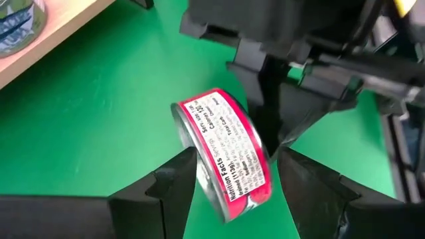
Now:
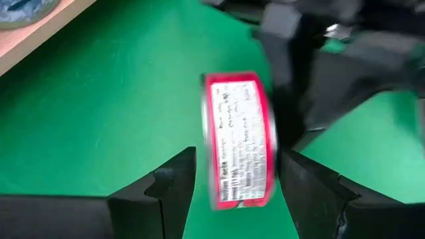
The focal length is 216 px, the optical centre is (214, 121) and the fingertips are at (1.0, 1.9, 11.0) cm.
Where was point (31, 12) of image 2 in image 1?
[11, 44]
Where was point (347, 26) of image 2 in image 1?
[302, 63]
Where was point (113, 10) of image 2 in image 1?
[96, 38]
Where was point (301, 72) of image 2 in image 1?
[270, 96]
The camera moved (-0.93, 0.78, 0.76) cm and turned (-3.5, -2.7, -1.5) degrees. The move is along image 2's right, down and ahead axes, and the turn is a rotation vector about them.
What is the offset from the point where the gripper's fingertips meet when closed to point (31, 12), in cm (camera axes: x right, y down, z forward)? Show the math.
In image 1: (11, 44)
Lens distortion: small
Corrected for the turn = (11, 44) rotated by (3.5, 2.7, 1.5) degrees = (27, 27)
Shift in y = 27 - 12 = 15 px
Pixels from centre = 27 - 121 = -94 px
Depth = (focal length * move down - pixels from centre * move ahead) / shift = (216 * 0.78 - (-94) * 0.76) / 15 = (168.48 - (-71.44)) / 15 = 239.92 / 15 = 16.0 cm
Right of the camera: about -13.7 cm
Down from the camera: about -8.2 cm
From the fingertips = (right, down, depth) - fingertips = (-13.7, -8.2, 16.0) - (1.0, 1.9, 11.0) = (-14.7, -10.1, 5.0) cm
Between the fingers? no
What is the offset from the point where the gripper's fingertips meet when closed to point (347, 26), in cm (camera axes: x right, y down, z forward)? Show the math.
In image 1: (302, 63)
Lens distortion: small
Corrected for the turn = (302, 63) rotated by (3.5, 2.7, 1.5) degrees = (318, 50)
Shift in x = 318 - 347 = -29 px
Pixels from centre = 318 - 214 = 104 px
Depth = (focal length * move right - pixels from centre * move ahead) / shift = (216 * (-0.93) - 104 * 0.76) / (-29) = (-200.88 - 79.04) / (-29) = -279.92 / (-29) = 9.7 cm
Right of the camera = (x - centre x) * depth / focal length = (347 - 214) * 9.7 / 216 = 6.0 cm
Down from the camera = (y - centre y) * depth / focal length = (26 - 121) * 9.7 / 216 = -4.3 cm
From the fingertips = (right, down, depth) - fingertips = (6.0, -4.3, 9.7) - (1.0, 1.9, 11.0) = (5.0, -6.2, -1.3) cm
Between the fingers? no
